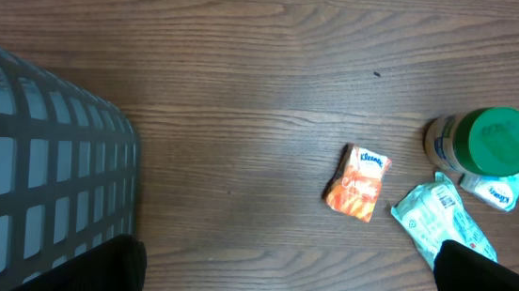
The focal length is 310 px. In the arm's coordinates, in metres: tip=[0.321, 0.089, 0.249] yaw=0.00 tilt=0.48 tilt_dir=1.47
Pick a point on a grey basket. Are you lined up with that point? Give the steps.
Grey basket: at (64, 144)
Where the gripper would land: (275, 178)
Gap right in the image ≈ -0.137 m
Gap up in the image ≈ 0.035 m
Image right, in the arm's axes = (cos(yaw), sin(yaw)) = (cos(0.00), sin(0.00)) = (1.000, 0.000)
Image up, in the arm's axes = (-sin(yaw), cos(yaw)) = (0.000, 1.000)
Move = gap right * image right + gap up * image up = -0.137 * (1.000, 0.000) + 0.035 * (0.000, 1.000) = (-0.137, 0.035) m
Target = tip + move = (0.321, 0.089) + (-0.137, 0.035) = (0.184, 0.124) m
Length of the move = sqrt((-0.137)^2 + 0.035^2) = 0.141 m
Lined up (within 0.02 m)? 0.141 >= 0.02, so no
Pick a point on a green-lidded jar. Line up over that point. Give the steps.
Green-lidded jar: at (481, 140)
Where the gripper would land: (275, 178)
Gap right in the image ≈ 0.187 m
Gap up in the image ≈ 0.043 m
Image right, in the arm's axes = (cos(yaw), sin(yaw)) = (cos(0.00), sin(0.00)) = (1.000, 0.000)
Image up, in the arm's axes = (-sin(yaw), cos(yaw)) = (0.000, 1.000)
Move = gap right * image right + gap up * image up = 0.187 * (1.000, 0.000) + 0.043 * (0.000, 1.000) = (0.187, 0.043) m
Target = tip + move = (0.321, 0.089) + (0.187, 0.043) = (0.508, 0.132) m
Length of the move = sqrt(0.187^2 + 0.043^2) = 0.192 m
Lined up before the move (within 0.02 m)? 0.192 >= 0.02, so no
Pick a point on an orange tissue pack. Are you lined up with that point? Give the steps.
Orange tissue pack: at (354, 188)
Where the gripper would land: (275, 178)
Gap right in the image ≈ 0.084 m
Gap up in the image ≈ -0.008 m
Image right, in the arm's axes = (cos(yaw), sin(yaw)) = (cos(0.00), sin(0.00)) = (1.000, 0.000)
Image up, in the arm's axes = (-sin(yaw), cos(yaw)) = (0.000, 1.000)
Move = gap right * image right + gap up * image up = 0.084 * (1.000, 0.000) + (-0.008) * (0.000, 1.000) = (0.084, -0.008) m
Target = tip + move = (0.321, 0.089) + (0.084, -0.008) = (0.405, 0.081) m
Length of the move = sqrt(0.084^2 + (-0.008)^2) = 0.084 m
Lined up (within 0.02 m)? 0.084 >= 0.02, so no
